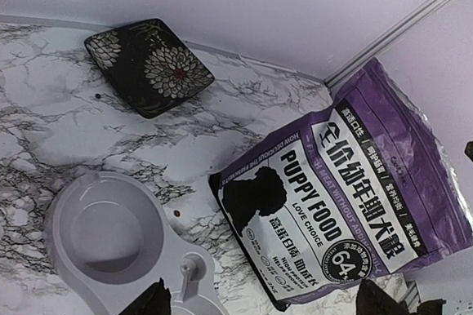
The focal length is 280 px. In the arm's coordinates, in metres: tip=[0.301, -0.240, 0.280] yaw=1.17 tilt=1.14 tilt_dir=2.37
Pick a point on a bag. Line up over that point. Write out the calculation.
Bag: pixel (346, 197)
Spot straight below the gripper: (124, 299)
Error right in the image ≈ 0.196 m
Error up in the image ≈ 0.124 m
Image right, in the arm's axes = (cos(yaw), sin(yaw)) = (cos(1.17), sin(1.17)) = (0.390, 0.921)
Image up, in the arm's axes = (-sin(yaw), cos(yaw)) = (-0.921, 0.390)
Move = error right × image right + error up × image up = 0.196 × (0.390, 0.921) + 0.124 × (-0.921, 0.390) = (-0.038, 0.229) m
New position = tip + move = (0.301, -0.240) + (-0.038, 0.229) = (0.263, -0.011) m
Length of the move = √((-0.038)² + 0.229²) = 0.232 m
Already lined up (within 0.02 m)? 0.232 ≥ 0.02, so no
